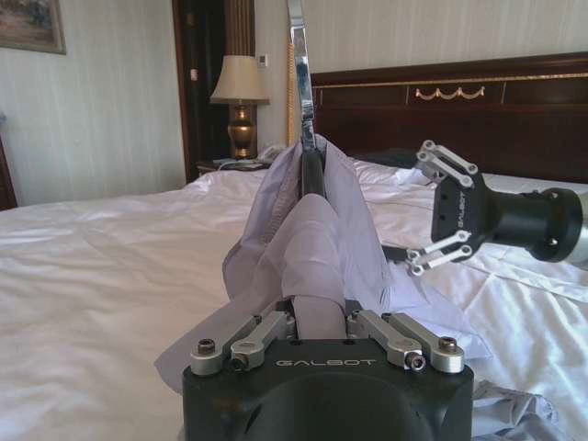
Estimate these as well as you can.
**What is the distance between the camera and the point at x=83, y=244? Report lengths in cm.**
about 99.0 centimeters

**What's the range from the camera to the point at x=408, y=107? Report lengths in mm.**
about 2006 millimeters

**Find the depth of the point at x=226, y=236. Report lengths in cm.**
about 108.4 centimeters

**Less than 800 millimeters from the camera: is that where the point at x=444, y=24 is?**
no

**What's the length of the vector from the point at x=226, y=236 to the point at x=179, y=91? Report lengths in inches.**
about 120.7 inches

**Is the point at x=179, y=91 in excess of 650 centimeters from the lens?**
no

